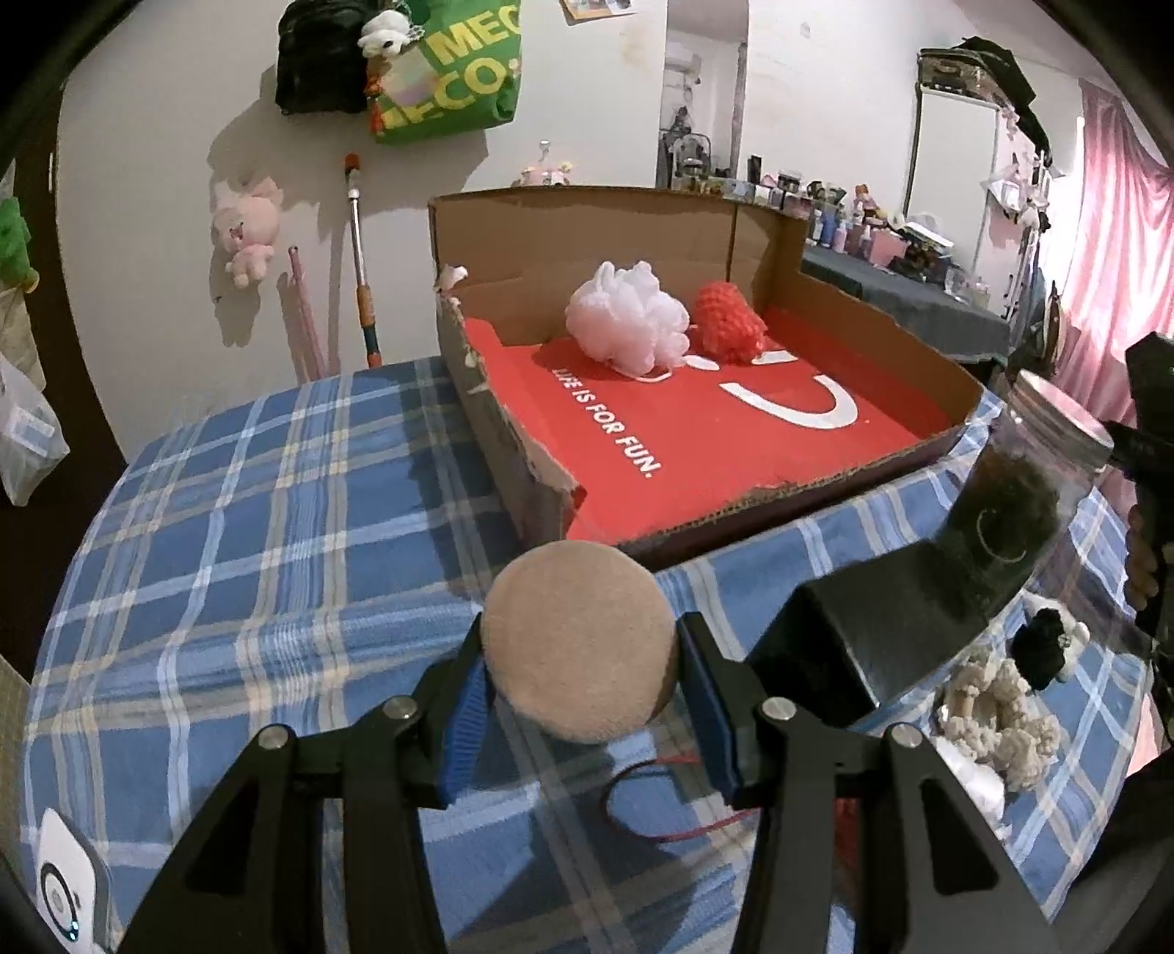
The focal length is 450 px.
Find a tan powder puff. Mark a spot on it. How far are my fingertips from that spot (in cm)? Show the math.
Where the fingertips would meet: at (587, 627), depth ≈ 13.1 cm
Tan powder puff: at (580, 643), depth ≈ 10.1 cm
Forward = object depth - fingertip depth = 10.1 - 13.1 = -3.0 cm
Right of the fingertips ≈ -0.1 cm
Down from the fingertips ≈ -0.4 cm
Straight-line distance = sqrt(forward^2 + right^2 + down^2) = sqrt((-3.0)^2 + (-0.1)^2 + (-0.4)^2) = 3.0 cm
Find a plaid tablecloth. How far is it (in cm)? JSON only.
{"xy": [279, 514], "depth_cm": 21.0}
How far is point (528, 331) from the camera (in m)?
0.360
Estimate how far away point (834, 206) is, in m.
1.076
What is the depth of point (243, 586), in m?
0.171
